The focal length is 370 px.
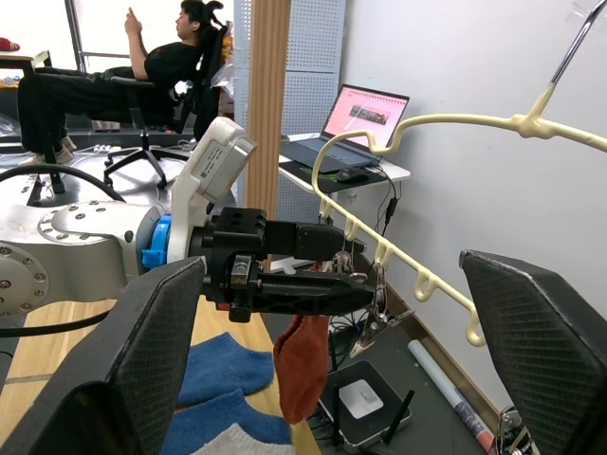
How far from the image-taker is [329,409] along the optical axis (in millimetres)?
1032

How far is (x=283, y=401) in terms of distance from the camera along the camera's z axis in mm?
334

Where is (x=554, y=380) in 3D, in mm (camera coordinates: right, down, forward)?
(47, 29, 68)

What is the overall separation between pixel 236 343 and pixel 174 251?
278 mm

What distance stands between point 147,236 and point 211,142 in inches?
2.96

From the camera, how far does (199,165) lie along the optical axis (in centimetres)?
21.3

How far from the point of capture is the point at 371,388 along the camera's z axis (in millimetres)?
1096

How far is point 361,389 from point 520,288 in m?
1.121

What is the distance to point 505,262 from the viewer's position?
3.56 inches

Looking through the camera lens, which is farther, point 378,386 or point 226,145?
point 378,386

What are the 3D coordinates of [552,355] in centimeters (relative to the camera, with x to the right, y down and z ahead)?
(4.6, 2.4, 6.9)

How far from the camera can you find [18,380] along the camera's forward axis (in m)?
0.395

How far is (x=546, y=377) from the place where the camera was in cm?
7.0

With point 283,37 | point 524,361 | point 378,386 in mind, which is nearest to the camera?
point 524,361

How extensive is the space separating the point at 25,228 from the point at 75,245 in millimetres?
33

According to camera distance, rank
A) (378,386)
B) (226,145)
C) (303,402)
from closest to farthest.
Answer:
(226,145) < (303,402) < (378,386)

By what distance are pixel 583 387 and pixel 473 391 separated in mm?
1247

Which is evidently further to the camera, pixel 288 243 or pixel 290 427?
pixel 290 427

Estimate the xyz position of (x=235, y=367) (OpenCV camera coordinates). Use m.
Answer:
(-0.079, 0.165, 0.431)

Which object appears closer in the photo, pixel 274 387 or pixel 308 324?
pixel 308 324

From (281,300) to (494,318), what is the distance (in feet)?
0.427

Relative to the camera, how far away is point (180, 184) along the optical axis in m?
0.219

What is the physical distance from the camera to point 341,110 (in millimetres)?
1436
